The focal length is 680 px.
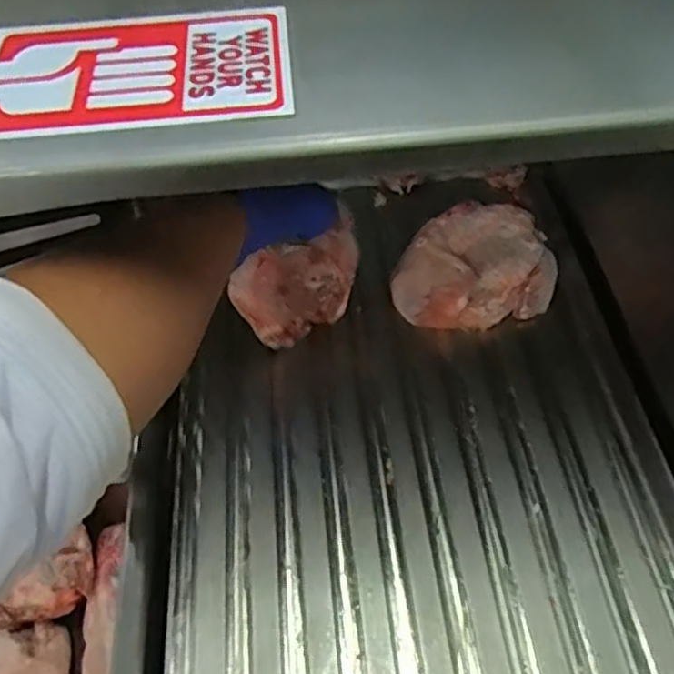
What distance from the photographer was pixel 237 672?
0.477m

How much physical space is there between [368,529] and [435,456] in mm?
86

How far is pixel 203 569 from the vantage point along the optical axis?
0.523 meters

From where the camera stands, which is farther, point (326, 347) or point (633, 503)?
point (326, 347)

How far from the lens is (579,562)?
52.1 cm

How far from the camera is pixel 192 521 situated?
0.550 metres

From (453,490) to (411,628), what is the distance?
0.381ft

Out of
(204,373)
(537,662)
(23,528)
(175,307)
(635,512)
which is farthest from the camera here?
(204,373)

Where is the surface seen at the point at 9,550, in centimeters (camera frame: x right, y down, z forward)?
(-12.1, 7.9, 24.7)

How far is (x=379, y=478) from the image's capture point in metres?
0.567

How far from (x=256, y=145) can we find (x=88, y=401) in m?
0.133

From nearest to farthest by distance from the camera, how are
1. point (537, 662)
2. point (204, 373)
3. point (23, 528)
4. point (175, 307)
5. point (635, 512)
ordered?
point (23, 528)
point (175, 307)
point (537, 662)
point (635, 512)
point (204, 373)

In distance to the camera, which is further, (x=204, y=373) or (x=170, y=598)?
(x=204, y=373)

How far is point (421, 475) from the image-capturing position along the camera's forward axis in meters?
0.568

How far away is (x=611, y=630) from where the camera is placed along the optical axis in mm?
489

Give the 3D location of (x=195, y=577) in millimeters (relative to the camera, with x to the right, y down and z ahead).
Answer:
(-109, 185, 519)

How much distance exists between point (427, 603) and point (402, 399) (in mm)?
176

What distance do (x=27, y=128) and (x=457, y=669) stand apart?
17.01 inches

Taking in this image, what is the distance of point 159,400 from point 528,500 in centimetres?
32.5

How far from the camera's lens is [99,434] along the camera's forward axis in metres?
0.297

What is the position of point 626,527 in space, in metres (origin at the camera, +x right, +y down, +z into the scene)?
(0.225, 0.148, 0.538)

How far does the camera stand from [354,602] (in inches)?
19.91

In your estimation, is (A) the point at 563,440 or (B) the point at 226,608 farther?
(A) the point at 563,440
